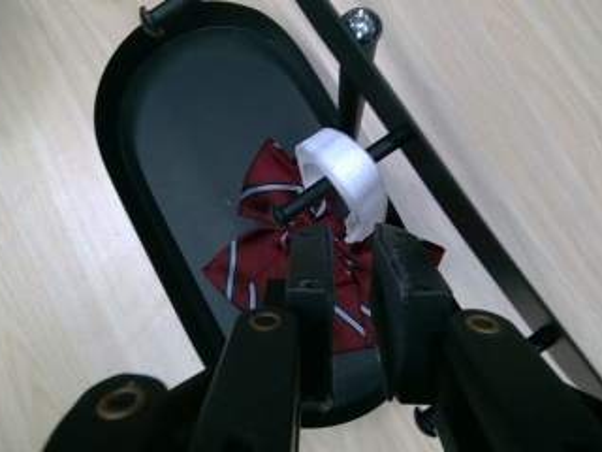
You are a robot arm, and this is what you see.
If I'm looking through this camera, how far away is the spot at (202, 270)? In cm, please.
It's about 28.7 cm away.
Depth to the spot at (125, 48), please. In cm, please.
29.2 cm or so.
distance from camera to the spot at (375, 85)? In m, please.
Its depth is about 0.105 m.
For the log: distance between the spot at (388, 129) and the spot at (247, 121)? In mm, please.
Straight line: 193 mm.
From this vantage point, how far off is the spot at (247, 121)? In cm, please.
I'd say 29.4 cm.
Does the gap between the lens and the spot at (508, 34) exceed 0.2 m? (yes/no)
yes
